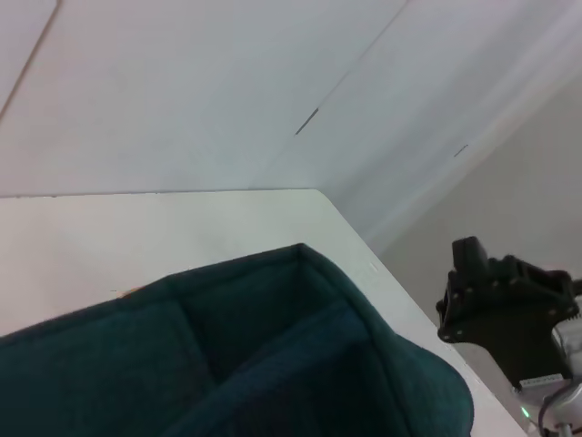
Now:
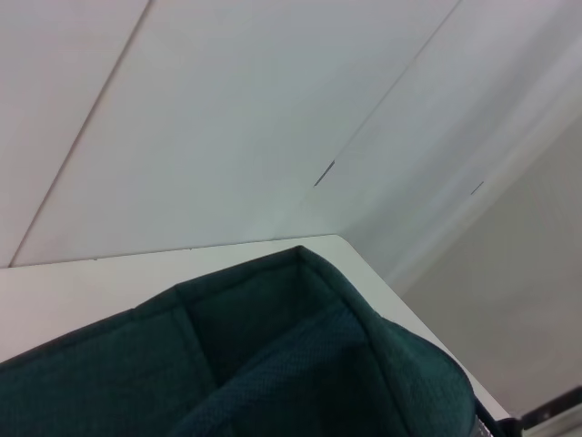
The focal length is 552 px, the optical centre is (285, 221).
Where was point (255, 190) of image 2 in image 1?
[231, 135]
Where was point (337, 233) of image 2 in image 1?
[317, 187]
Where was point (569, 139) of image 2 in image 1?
[557, 103]
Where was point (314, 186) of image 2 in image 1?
[294, 134]
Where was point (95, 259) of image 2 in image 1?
[53, 198]
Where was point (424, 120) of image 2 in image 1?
[413, 71]
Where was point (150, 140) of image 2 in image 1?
[113, 68]
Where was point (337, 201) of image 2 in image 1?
[318, 153]
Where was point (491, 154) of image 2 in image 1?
[479, 113]
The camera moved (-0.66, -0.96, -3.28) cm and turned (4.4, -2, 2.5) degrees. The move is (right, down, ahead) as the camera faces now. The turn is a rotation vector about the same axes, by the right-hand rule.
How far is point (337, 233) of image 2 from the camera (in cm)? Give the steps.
In image 1: (317, 187)
Lens distortion: small
Corrected for the turn = (317, 187) rotated by (-4.4, 2, -2.5) degrees = (336, 228)
Parallax in y = 228 − 233 = -5 px, too small to triangulate
Depth ≈ 95.8 cm
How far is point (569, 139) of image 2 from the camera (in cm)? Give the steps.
In image 1: (557, 103)
Lens distortion: small
Corrected for the turn = (557, 103) rotated by (-4.4, 2, -2.5) degrees = (573, 133)
Parallax in y = 133 − 139 = -6 px, too small to triangulate
Depth ≈ 155.7 cm
